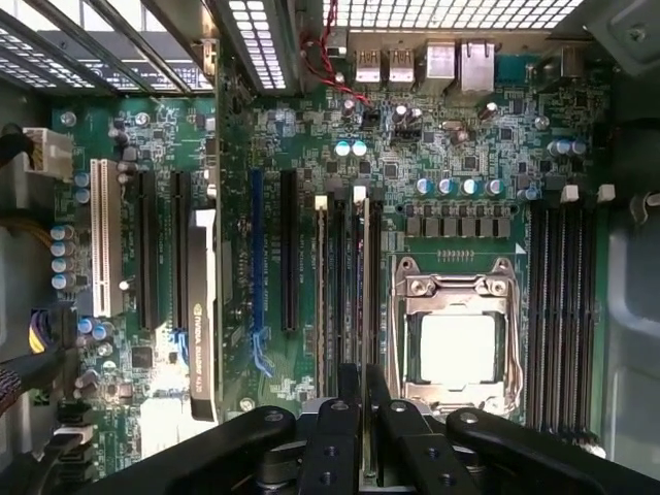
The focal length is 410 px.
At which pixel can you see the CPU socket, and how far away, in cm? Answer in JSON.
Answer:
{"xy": [455, 347], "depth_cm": 23.1}

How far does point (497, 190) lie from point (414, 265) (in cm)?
6.2

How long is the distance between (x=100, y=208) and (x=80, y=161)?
36mm

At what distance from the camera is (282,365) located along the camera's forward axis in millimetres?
237

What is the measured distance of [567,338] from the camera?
233mm

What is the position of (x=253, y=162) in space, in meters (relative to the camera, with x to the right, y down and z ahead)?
(-0.043, -0.050, 0.227)

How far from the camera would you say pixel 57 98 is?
0.228m

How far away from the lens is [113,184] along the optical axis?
0.725ft

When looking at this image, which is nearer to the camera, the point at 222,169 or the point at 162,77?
the point at 222,169

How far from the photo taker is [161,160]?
23.1cm

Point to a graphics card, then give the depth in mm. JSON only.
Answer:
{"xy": [200, 310], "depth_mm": 165}

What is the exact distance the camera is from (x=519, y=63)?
22.1 centimetres

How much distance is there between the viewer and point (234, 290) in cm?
18.4

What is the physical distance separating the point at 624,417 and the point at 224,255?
0.235 m

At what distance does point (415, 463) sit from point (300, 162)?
0.595ft

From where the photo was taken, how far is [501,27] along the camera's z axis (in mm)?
191

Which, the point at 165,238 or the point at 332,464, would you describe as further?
the point at 165,238

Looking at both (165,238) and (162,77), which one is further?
(165,238)

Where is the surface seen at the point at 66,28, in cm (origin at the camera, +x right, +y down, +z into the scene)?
(-10.1, -8.6, 15.5)
